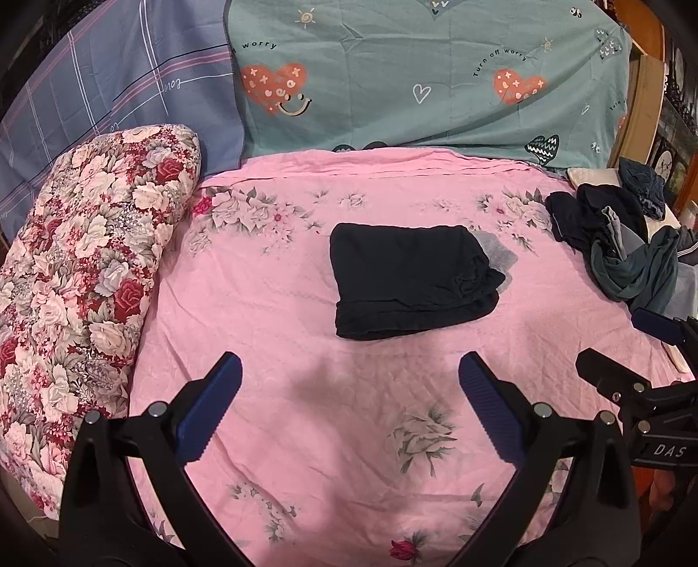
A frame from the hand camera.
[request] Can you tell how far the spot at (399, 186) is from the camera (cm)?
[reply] 54.3
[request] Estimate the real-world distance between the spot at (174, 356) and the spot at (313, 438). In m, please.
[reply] 0.235
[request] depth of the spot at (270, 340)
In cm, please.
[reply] 34.5
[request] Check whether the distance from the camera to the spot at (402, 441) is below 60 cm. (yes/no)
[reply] yes
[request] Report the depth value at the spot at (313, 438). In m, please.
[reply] 0.262
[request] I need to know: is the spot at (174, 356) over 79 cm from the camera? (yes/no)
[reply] no
